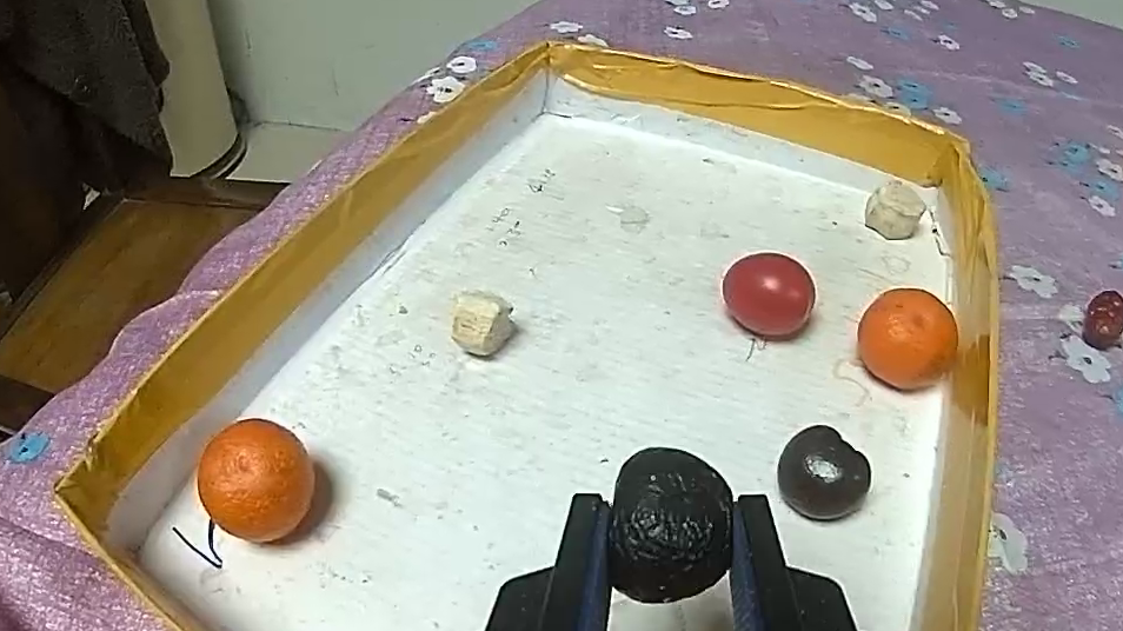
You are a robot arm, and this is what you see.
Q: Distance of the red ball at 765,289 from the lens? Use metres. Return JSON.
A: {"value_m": 0.242}
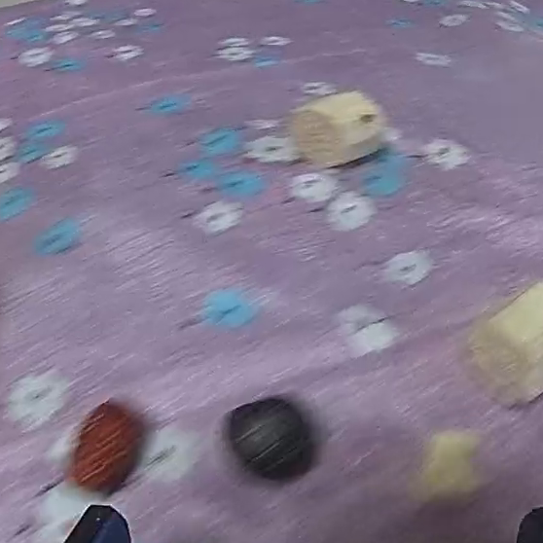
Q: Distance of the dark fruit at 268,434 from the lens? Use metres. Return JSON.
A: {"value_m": 0.155}
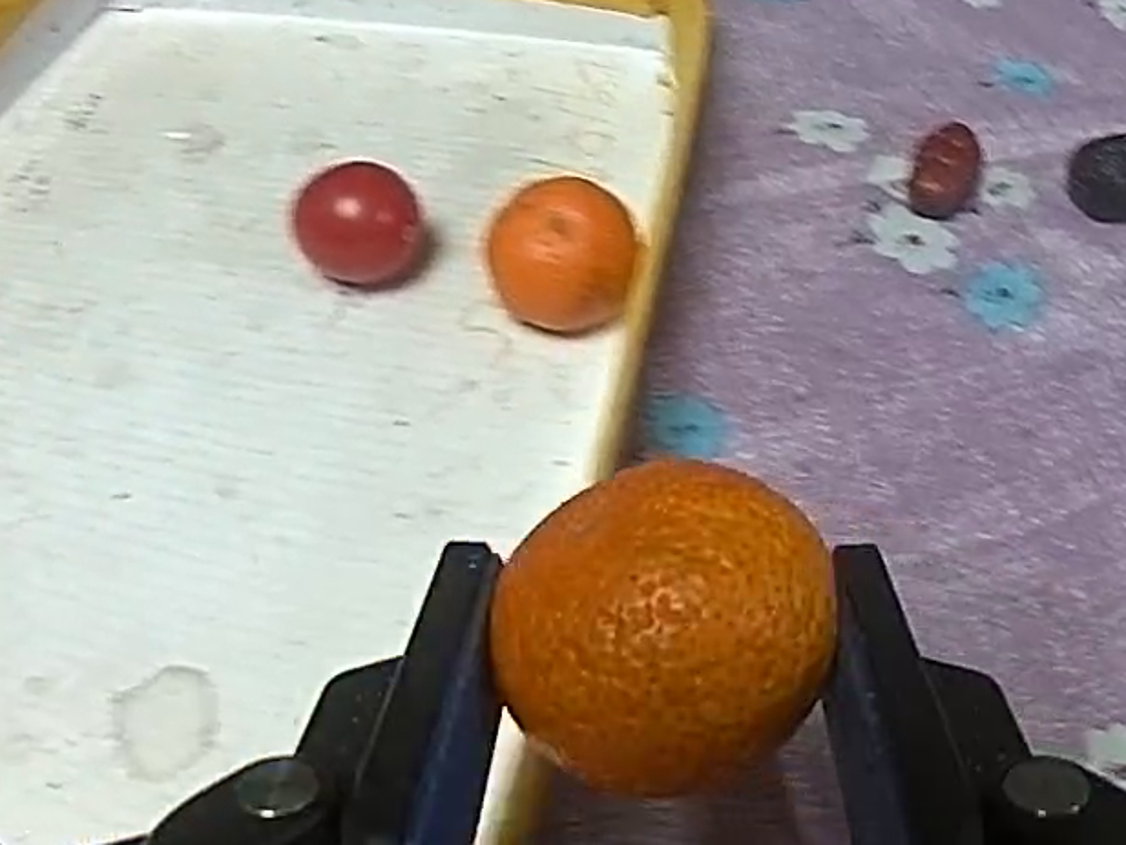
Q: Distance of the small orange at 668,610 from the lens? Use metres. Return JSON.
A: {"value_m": 0.096}
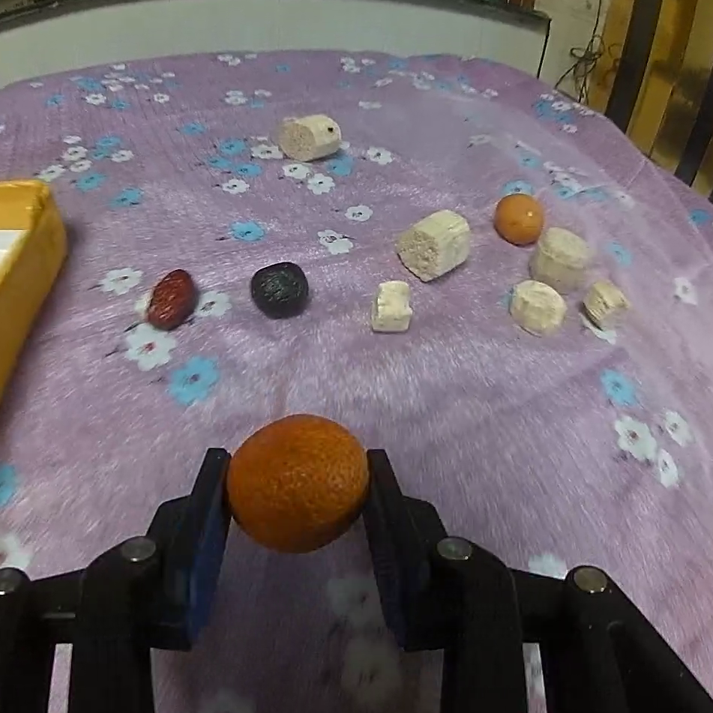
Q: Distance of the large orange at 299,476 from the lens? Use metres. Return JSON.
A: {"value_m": 0.096}
